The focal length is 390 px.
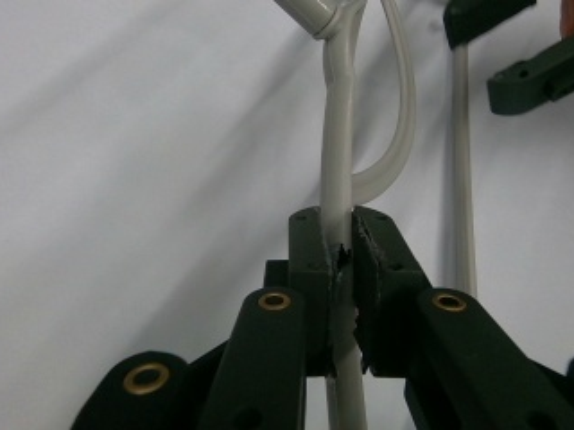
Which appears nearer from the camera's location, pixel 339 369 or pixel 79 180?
pixel 339 369

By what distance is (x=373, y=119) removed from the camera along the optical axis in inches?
8.35

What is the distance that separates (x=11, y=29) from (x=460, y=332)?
0.846 ft

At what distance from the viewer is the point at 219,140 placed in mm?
197

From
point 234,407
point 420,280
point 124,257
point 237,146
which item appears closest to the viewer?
point 234,407

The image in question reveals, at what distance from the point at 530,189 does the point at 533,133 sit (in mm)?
38

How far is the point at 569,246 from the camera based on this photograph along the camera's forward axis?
0.194 metres

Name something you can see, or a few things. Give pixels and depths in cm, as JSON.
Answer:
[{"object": "bar", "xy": [336, 135], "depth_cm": 10.5}]

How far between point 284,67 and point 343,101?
4.83 inches

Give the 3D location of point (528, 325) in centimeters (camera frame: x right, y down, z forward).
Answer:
(11.2, 5.1, 17.5)

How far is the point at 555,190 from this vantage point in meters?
0.206

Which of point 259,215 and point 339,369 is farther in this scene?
point 259,215

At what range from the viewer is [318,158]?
19.9 cm

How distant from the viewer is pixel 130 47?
0.704 feet

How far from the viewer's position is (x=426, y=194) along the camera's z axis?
19.7cm

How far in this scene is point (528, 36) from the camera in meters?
0.251

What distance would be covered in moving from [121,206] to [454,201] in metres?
0.162

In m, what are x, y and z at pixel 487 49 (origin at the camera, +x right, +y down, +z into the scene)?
(0.128, -0.106, 0.242)
